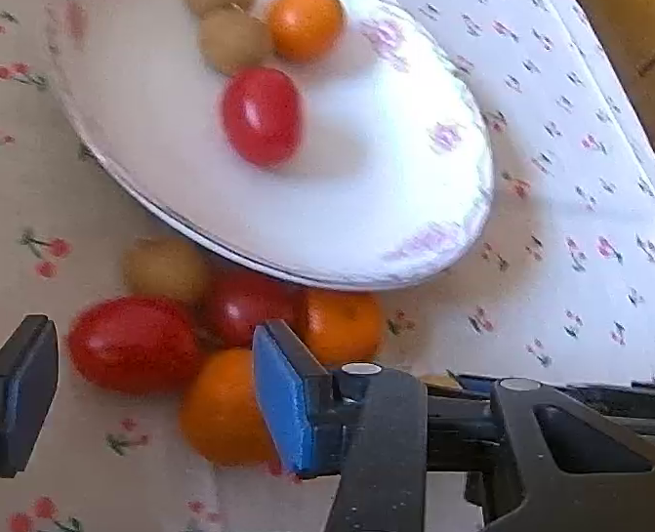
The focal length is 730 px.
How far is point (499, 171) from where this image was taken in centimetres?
35.4

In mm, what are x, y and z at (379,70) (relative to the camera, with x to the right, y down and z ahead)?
(25, -87, 322)

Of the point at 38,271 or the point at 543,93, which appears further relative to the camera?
the point at 543,93

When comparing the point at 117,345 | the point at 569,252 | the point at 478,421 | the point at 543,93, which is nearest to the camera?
the point at 478,421

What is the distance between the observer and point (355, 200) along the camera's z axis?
0.925 ft

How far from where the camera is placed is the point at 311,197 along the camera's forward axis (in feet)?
0.89

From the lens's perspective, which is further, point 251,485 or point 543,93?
point 543,93

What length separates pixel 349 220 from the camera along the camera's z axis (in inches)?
10.83

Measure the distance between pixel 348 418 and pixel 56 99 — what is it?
0.18 m

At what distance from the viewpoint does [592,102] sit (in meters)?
0.44

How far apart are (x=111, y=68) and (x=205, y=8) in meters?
0.05

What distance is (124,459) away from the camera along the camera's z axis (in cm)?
19.7

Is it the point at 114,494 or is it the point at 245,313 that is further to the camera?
the point at 245,313

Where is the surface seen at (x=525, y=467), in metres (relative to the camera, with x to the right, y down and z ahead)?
(0.023, 0.023, 0.080)

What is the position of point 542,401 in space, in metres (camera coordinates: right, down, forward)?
(0.031, 0.019, 0.099)

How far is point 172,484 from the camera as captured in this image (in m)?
0.20

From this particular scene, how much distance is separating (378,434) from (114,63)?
201 mm

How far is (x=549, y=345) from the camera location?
1.029ft

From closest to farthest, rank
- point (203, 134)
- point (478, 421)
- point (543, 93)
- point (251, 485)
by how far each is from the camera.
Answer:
point (478, 421) → point (251, 485) → point (203, 134) → point (543, 93)

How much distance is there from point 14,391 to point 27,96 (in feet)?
0.54

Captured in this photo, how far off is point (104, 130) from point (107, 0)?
6.4 centimetres

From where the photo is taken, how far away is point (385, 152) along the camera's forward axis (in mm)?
304

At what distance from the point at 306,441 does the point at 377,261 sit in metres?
0.15
